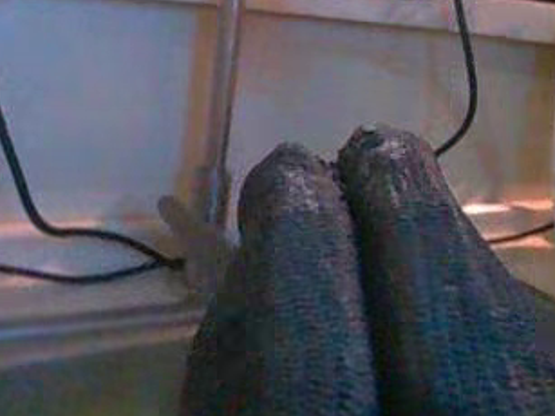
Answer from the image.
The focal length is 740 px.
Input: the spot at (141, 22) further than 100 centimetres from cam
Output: No
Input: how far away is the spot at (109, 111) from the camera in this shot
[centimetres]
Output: ~48.9 centimetres
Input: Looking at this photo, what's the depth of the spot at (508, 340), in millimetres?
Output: ~63 millimetres
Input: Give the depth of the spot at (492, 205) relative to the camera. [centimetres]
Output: ~70.9 centimetres
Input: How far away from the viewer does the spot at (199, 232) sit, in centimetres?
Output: ~46.4 centimetres
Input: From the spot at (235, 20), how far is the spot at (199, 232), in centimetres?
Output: ~13.9 centimetres
